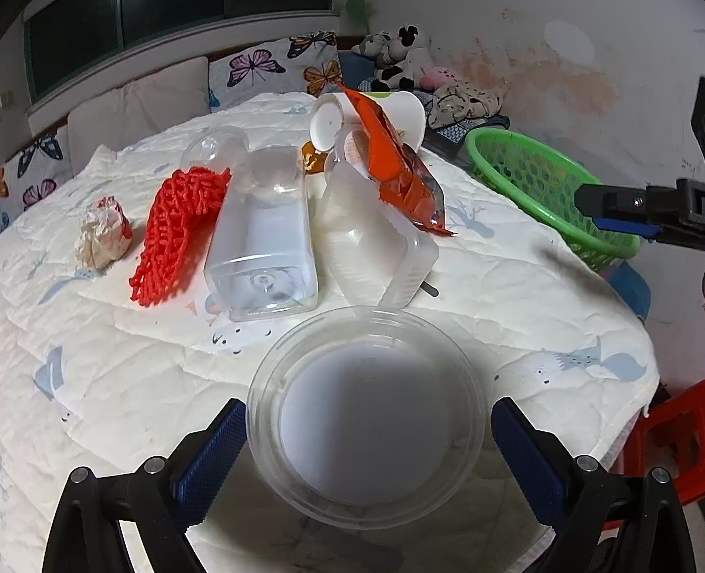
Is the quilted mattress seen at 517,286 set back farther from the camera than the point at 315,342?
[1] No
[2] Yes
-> 2
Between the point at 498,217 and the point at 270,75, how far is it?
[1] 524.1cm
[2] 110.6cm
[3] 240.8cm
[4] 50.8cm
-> 2
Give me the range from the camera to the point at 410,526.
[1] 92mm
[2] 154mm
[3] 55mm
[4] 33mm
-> 1
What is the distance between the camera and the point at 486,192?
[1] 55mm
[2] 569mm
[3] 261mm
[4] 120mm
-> 3
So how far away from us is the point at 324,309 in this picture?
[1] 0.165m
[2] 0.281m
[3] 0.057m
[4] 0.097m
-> 1
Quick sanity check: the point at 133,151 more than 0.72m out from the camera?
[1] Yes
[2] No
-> 2
